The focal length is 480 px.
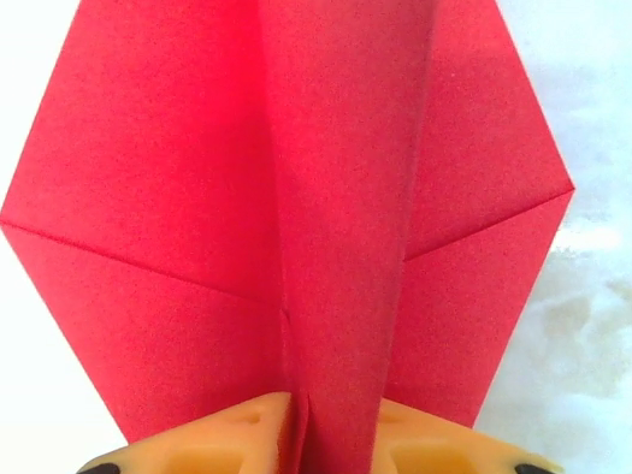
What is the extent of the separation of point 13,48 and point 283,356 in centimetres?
8.2

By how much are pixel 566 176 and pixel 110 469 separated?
0.09 m

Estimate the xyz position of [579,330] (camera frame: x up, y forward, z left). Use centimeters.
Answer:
(-1.8, 9.1, -5.1)

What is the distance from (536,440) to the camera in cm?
9.2

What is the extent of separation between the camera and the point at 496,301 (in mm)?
92

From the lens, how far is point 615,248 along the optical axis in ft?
0.29

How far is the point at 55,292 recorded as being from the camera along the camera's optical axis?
9.2 centimetres

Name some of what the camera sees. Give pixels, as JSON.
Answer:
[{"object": "paper plane", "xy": [293, 183]}]

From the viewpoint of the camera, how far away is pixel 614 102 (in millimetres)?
89

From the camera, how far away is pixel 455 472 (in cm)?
6.9

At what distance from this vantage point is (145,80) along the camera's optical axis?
0.289 ft

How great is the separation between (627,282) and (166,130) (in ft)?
0.30

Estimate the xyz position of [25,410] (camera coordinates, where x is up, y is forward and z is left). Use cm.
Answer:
(-3.6, 9.7, 6.0)

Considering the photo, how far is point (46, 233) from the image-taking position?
0.294ft

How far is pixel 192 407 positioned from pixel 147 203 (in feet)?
0.14
